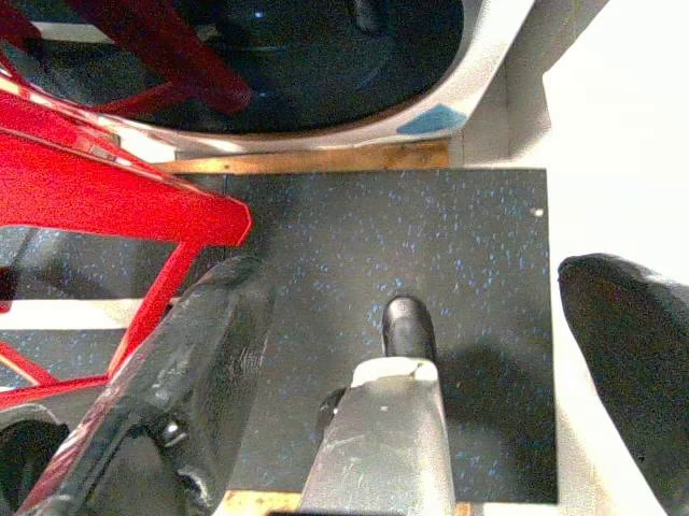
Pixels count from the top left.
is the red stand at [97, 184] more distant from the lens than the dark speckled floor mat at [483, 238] no
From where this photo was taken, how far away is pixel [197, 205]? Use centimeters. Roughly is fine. 53 centimeters
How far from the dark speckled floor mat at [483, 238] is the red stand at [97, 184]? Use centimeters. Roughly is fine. 48 centimeters
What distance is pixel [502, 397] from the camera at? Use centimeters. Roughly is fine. 60 centimeters
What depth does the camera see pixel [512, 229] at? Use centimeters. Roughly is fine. 61 centimeters
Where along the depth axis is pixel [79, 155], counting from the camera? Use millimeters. 378 millimeters
